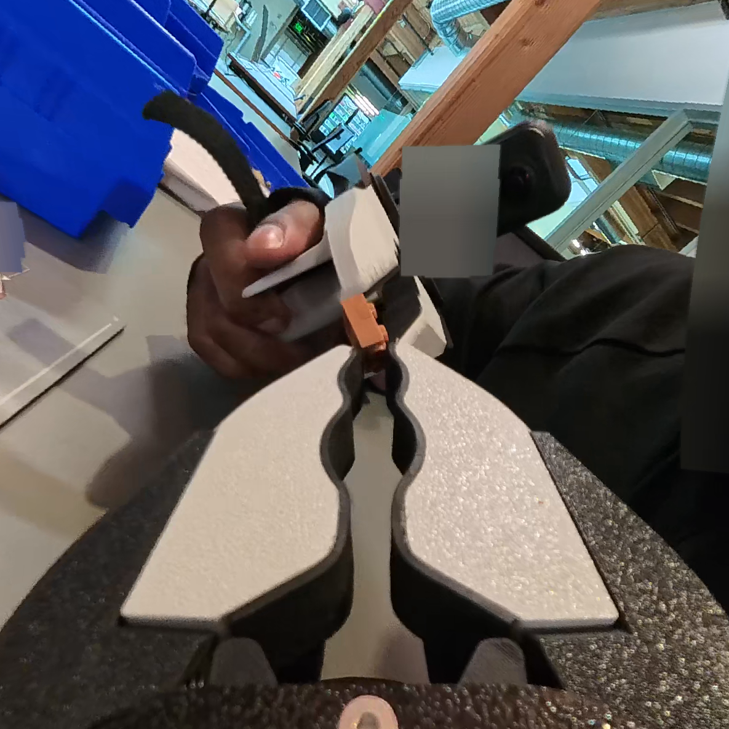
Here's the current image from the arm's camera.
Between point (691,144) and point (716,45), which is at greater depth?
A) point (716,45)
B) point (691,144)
B

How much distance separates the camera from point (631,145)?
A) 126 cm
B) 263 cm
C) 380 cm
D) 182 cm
C

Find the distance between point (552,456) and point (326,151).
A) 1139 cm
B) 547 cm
B

